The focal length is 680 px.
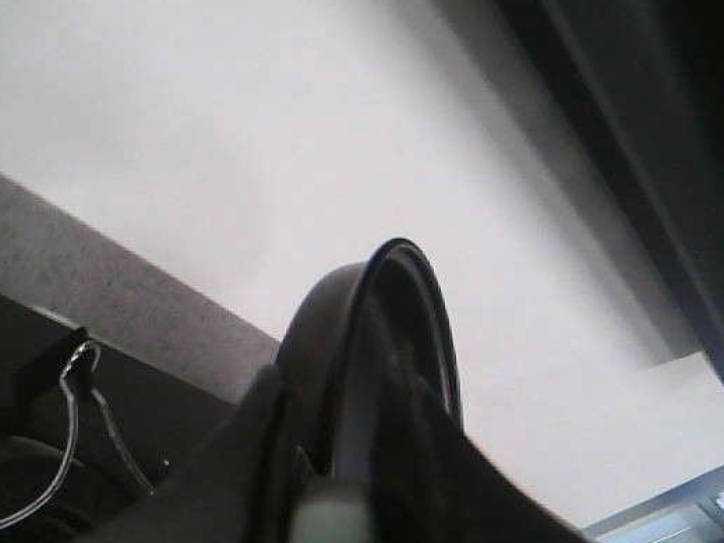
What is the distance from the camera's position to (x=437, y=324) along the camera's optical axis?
9.54 inches

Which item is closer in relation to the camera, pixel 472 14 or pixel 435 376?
pixel 435 376

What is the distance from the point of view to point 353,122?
0.469 meters

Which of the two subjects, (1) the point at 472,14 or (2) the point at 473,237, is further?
(2) the point at 473,237

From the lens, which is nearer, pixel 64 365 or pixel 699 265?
pixel 64 365

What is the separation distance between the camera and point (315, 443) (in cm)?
13.1

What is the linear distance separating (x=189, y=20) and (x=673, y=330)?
2.001 feet

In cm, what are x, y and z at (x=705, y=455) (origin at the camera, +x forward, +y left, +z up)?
(104.0, -51.0, -27.4)

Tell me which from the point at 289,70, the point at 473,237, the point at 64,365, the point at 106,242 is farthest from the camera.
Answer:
the point at 473,237

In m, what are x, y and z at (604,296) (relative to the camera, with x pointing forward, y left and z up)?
(0.687, -0.241, -0.025)

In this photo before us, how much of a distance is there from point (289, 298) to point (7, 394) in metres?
0.268

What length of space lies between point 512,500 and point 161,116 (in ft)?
1.329

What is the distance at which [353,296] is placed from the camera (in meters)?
0.160

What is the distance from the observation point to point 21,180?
1.484 ft

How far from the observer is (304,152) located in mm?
479

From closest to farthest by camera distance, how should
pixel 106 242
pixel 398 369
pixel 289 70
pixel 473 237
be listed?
pixel 398 369, pixel 289 70, pixel 106 242, pixel 473 237

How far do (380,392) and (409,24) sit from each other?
0.350m

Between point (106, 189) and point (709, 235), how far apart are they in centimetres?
47.2

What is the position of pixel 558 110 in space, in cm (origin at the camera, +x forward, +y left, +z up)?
(50.4, -14.4, 11.7)

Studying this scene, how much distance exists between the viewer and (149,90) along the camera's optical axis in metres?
0.420

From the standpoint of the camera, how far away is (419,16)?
0.424m

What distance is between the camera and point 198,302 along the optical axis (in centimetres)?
56.0

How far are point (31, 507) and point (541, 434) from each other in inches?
27.91
